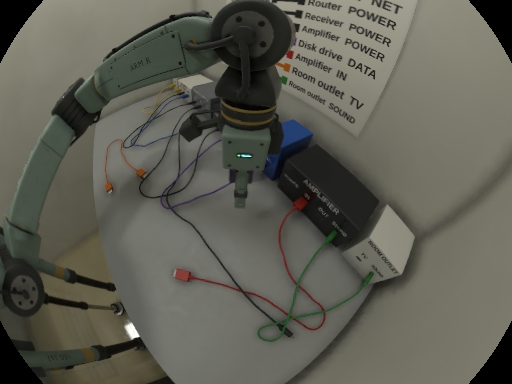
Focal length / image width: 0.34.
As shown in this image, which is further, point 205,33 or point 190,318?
point 190,318

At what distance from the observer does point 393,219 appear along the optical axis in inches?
11.51

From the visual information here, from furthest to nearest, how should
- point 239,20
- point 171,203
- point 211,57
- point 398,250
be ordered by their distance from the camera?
1. point 171,203
2. point 398,250
3. point 211,57
4. point 239,20

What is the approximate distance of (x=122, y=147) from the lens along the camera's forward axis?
18.35 inches

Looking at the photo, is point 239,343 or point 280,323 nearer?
point 239,343

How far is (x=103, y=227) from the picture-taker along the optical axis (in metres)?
0.31

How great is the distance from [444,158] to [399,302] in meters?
0.29

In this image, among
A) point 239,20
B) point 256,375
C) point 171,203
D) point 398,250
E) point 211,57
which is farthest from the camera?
point 171,203

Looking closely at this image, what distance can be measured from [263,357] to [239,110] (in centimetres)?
39.0

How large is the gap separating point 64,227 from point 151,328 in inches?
51.35

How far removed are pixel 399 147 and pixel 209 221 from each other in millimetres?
443

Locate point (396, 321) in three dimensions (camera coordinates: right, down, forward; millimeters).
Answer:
(233, 215, 159)

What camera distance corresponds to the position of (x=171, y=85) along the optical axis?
0.68m

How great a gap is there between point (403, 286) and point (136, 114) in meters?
1.06

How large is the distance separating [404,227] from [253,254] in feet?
1.14

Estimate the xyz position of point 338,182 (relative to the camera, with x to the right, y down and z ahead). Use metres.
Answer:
(0.178, -0.020, 0.343)

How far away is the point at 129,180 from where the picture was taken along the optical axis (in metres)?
0.40

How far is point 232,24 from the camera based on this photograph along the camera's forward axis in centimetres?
8.6

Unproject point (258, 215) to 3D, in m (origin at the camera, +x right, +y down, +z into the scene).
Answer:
(0.006, 0.053, 0.389)

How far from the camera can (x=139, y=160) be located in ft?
1.45

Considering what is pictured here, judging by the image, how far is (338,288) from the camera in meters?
0.30

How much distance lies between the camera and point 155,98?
2.239ft
